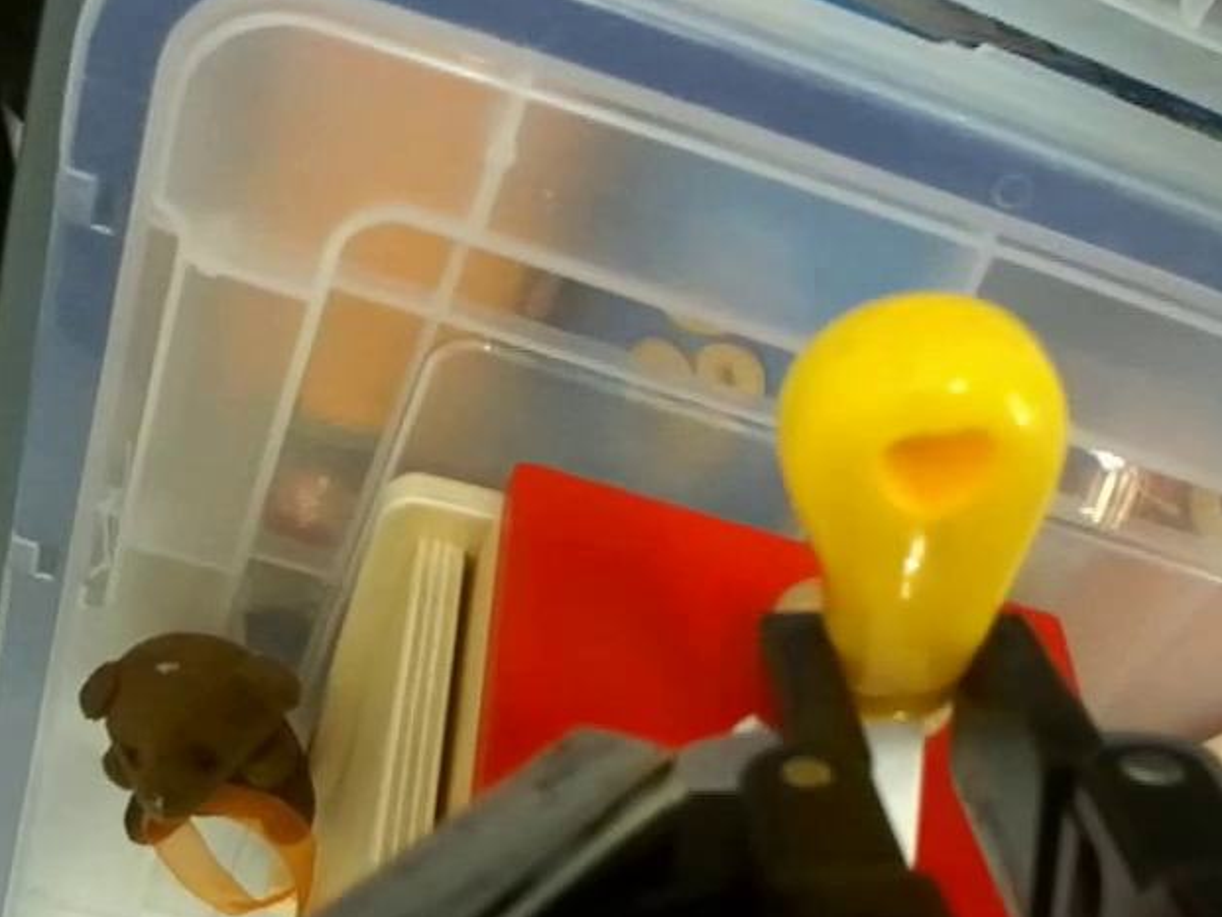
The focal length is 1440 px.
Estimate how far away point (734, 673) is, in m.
0.231
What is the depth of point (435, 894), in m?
0.107
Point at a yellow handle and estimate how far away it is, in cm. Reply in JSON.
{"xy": [923, 406], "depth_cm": 14.2}
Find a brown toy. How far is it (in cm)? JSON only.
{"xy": [189, 697], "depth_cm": 28.7}
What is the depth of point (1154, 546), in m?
0.296
